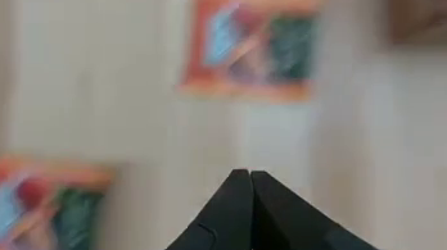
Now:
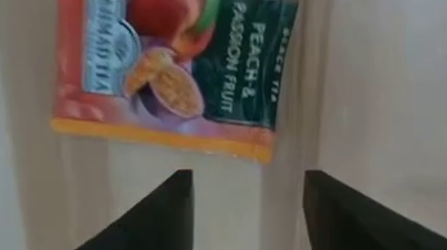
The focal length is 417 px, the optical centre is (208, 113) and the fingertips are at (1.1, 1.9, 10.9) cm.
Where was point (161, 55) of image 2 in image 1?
[29, 220]
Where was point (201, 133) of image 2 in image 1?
out of view
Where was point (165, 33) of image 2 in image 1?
[31, 208]
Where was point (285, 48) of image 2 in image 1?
[101, 212]
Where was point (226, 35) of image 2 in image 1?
[69, 206]
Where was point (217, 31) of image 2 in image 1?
[63, 204]
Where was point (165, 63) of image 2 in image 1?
[31, 224]
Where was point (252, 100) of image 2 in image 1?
[85, 239]
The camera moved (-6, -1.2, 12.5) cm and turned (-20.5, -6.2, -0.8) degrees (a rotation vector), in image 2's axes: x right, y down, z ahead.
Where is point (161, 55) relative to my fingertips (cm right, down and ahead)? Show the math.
Same point in image 1: (29, 220)
Lens distortion: small
Corrected for the turn = (29, 220) rotated by (20.5, 6.2, 0.8) degrees = (84, 65)
Parallax in x = 84 − 161 = -77 px
Pixels from centre = 84 − 208 = -124 px
Depth = (focal length × move right − pixels from centre × move ahead) / parallax = (417 × (-6) − (-124) × 12.5) / (-77) = (-2502 − (-1550)) / (-77) = -952 / (-77) = 12.4 cm
Right of the camera = (x − centre x) × depth / focal length = (161 − 208) × 12.4 / 417 = -1.4 cm
Down from the camera = (y − centre y) × depth / focal length = (55 − 113) × 12.4 / 417 = -1.7 cm
From the fingertips = (right, down, depth) − fingertips = (-1.4, -1.7, 12.4) − (1.1, 1.9, 10.9) = (-2.5, -3.6, 1.5) cm
Would closing now pinch that exact spot? no
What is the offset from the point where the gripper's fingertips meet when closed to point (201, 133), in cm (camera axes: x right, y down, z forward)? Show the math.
Same point in image 1: out of view, so can't triangulate
Depth ≈ 13.7 cm
Right of the camera = (x − centre x) × depth / focal length = (201 − 208) × 13.7 / 417 = -0.2 cm
Down from the camera = (y − centre y) × depth / focal length = (133 − 113) × 13.7 / 417 = 0.7 cm
From the fingertips = (right, down, depth) − fingertips = (-0.2, 0.7, 13.7) − (1.1, 1.9, 10.9) = (-1.3, -1.2, 2.8) cm
Would closing now pinch that exact spot? no
